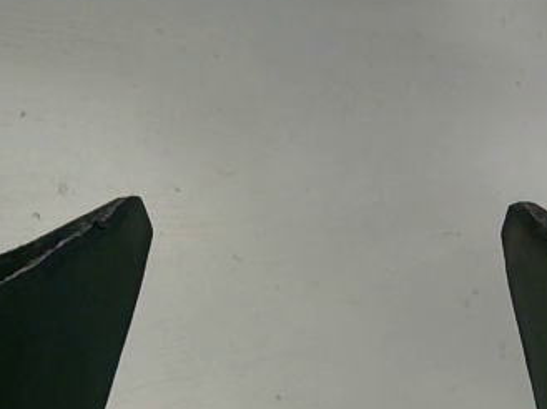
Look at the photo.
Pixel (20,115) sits 36 centimeters from the camera.
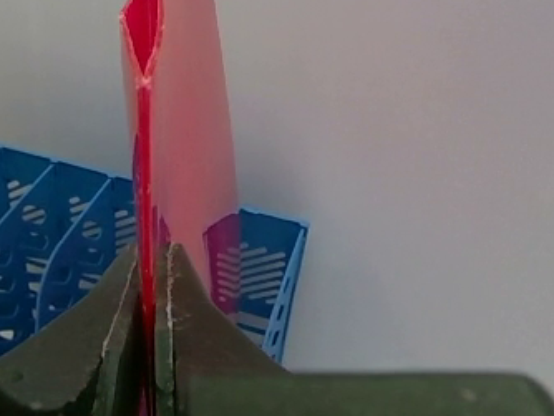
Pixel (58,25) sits 52 centimeters from the camera.
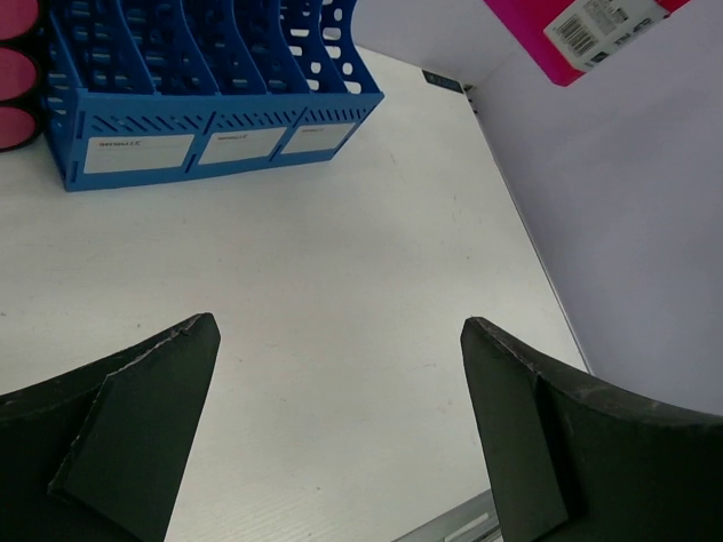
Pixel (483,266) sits 70 centimeters from the camera.
